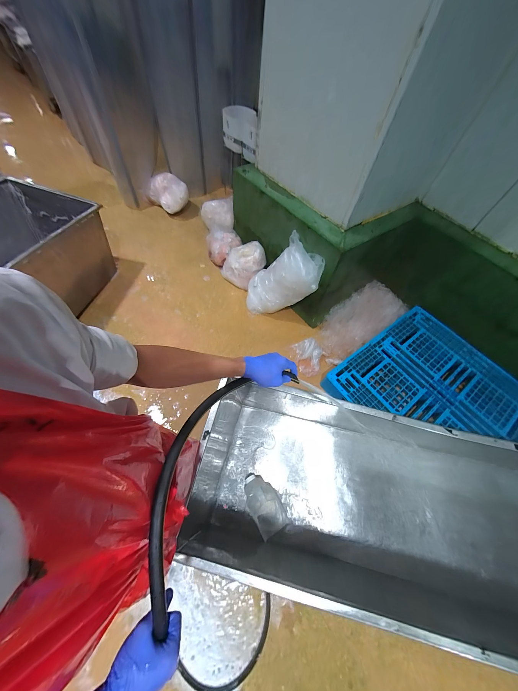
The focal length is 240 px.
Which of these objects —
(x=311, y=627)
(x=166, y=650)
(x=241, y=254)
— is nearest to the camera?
(x=166, y=650)

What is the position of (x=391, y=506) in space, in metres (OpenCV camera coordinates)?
(0.670, 0.809, 1.190)

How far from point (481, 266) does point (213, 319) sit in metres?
1.80

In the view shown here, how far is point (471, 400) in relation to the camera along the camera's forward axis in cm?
147.1

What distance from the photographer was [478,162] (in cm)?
128.9

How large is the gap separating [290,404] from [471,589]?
1.08 metres

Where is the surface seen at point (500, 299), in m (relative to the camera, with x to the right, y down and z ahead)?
(1.494, -0.283, 1.462)

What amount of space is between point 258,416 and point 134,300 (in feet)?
4.33

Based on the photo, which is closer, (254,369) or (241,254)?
(254,369)

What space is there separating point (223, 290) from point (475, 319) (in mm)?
1864

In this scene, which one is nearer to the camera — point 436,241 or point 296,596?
point 296,596

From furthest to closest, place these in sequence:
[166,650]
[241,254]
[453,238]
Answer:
[241,254] → [453,238] → [166,650]

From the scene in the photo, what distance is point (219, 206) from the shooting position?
2.16m

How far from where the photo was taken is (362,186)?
1.22m

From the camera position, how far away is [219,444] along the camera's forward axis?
1320 mm

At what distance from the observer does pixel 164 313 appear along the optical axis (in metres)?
1.85

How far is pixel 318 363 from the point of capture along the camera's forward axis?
168.5 centimetres

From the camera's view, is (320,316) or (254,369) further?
(320,316)

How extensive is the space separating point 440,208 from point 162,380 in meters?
2.00

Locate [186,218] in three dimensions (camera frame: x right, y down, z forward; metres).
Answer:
(-0.738, -1.298, 2.416)

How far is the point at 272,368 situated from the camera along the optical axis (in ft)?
1.80

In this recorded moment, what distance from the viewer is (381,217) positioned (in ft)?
4.86

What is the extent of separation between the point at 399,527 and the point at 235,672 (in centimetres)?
90.5
